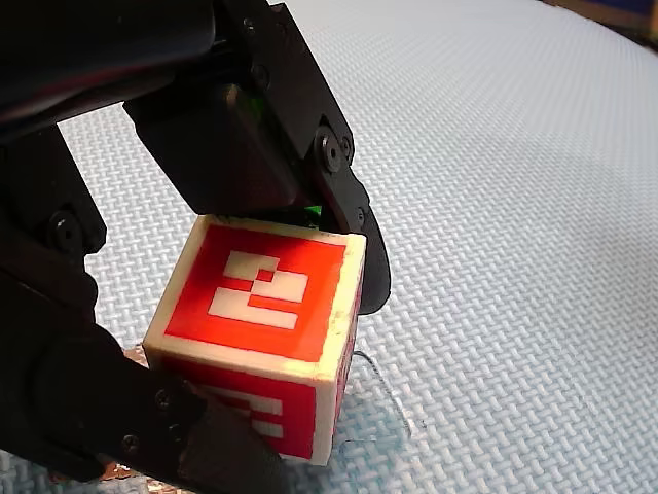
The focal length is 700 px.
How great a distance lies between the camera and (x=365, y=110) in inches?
11.34

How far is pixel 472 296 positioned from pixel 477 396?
0.126 ft

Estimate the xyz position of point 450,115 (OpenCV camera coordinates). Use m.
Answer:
(0.072, -0.071, 0.293)

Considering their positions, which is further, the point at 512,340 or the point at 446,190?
the point at 446,190

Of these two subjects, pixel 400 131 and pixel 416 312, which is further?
pixel 400 131

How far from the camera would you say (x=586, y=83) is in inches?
13.89

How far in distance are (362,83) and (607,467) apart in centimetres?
21.1

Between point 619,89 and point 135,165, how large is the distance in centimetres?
28.7

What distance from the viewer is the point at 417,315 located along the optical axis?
0.196 m

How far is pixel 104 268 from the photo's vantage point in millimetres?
199

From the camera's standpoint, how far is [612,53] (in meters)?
0.408

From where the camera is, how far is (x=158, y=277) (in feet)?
0.653

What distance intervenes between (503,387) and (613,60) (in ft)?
1.064

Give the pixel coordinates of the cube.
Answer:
[258,329]

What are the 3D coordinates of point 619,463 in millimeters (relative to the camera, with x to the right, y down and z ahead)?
(90, 50, 161)

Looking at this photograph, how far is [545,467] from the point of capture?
160 mm

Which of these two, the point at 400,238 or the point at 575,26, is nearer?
the point at 400,238

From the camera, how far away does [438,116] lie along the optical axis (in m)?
0.290
